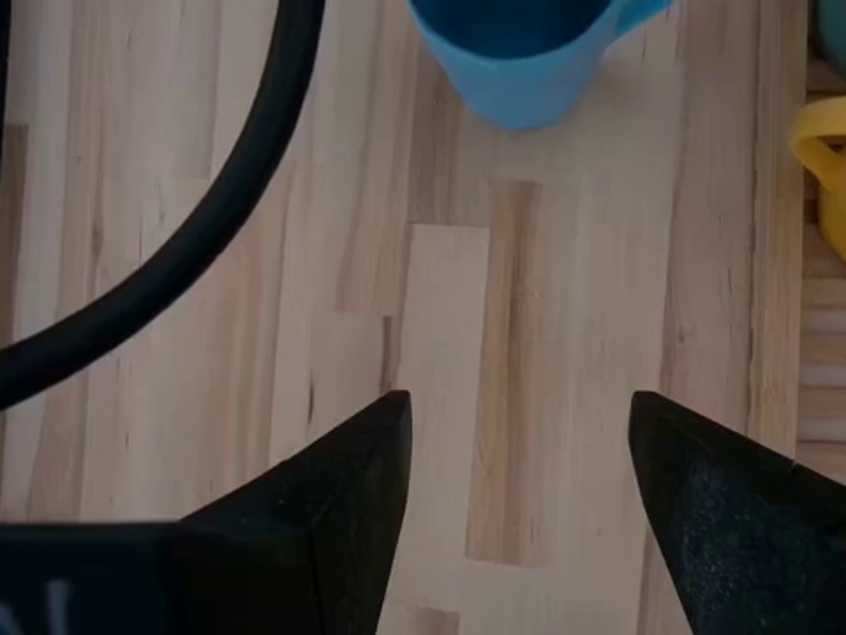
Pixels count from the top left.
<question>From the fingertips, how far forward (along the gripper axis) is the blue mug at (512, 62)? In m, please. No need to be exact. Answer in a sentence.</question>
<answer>Looking down the gripper's axis, the fingertips are behind the blue mug at (512, 62) by 0.13 meters.</answer>
